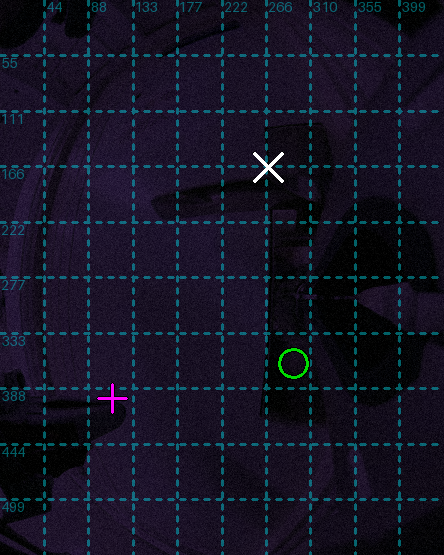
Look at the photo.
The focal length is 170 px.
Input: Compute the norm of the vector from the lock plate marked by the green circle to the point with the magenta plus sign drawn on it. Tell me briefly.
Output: About 32.8 centimeters apart.
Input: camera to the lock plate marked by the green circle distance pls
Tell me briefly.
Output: Estimated at 14.3 centimeters.
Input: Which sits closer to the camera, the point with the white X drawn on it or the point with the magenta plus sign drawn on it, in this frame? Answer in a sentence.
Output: The point with the white X drawn on it is closer.
